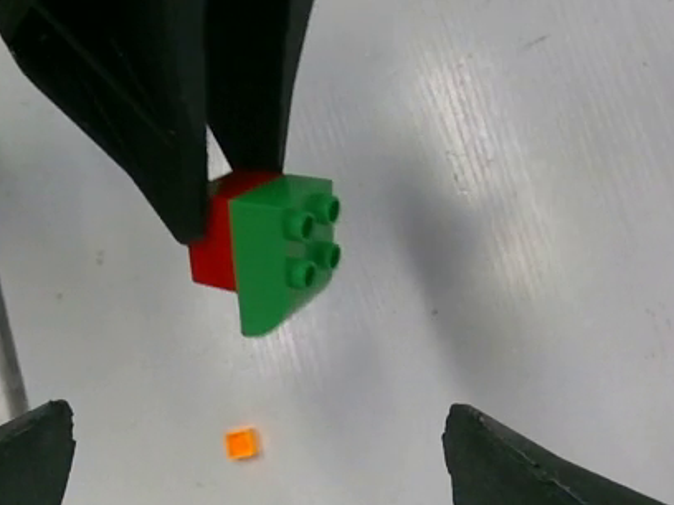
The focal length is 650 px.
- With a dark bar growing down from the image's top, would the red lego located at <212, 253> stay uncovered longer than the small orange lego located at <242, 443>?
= no
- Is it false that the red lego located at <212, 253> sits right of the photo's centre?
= yes
